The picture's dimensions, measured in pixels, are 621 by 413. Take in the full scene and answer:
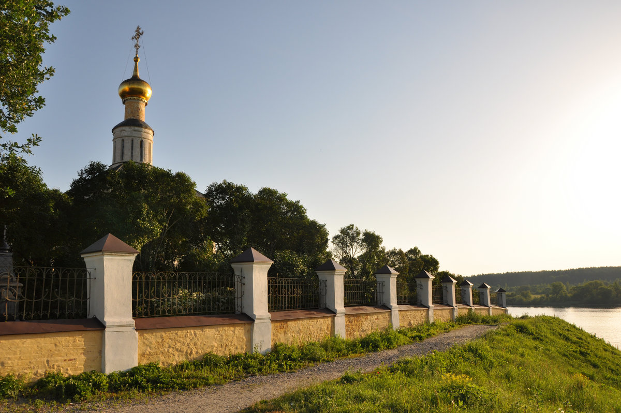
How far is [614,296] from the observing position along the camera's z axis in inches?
2717

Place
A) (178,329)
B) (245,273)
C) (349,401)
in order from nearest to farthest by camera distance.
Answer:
(349,401)
(178,329)
(245,273)

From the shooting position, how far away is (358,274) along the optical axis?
2350 centimetres

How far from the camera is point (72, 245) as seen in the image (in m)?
14.4

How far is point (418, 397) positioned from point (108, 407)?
13.8ft

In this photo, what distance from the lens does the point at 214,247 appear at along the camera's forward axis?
19.5 metres

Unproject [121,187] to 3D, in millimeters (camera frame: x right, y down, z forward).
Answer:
(-6421, -661, 14531)

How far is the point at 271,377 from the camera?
25.5 ft

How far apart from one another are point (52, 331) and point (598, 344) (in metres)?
20.3

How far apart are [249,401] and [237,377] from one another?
64.0 inches

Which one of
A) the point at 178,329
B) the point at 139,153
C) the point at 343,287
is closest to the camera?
the point at 178,329

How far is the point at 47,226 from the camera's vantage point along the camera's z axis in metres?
13.5

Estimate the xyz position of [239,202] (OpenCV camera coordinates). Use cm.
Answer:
(-324, -18, 1961)

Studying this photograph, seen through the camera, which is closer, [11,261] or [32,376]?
[32,376]

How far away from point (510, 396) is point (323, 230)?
16481mm

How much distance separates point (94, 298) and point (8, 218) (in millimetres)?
7921

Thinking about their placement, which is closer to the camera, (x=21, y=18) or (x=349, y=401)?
(x=349, y=401)

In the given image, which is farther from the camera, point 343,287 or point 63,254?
point 63,254

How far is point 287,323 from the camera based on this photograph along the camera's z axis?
974cm

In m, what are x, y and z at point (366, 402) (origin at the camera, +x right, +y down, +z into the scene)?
(0.72, 2.52, 5.50)

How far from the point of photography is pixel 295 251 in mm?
21172

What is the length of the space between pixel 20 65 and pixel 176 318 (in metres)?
6.13

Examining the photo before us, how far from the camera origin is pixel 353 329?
468 inches
